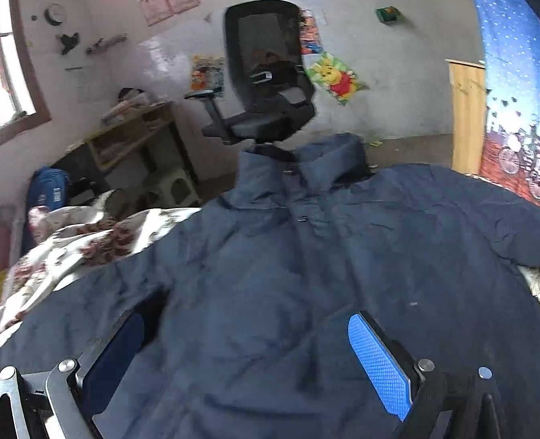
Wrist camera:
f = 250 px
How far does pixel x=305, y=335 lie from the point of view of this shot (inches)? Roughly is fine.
9 inches
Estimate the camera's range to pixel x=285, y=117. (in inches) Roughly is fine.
38 inches
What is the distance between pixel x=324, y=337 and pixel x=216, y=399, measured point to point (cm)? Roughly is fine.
12 centimetres
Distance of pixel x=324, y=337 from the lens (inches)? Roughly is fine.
8 inches
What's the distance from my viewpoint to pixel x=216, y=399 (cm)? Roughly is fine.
17 centimetres
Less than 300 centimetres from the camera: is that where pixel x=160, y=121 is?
yes
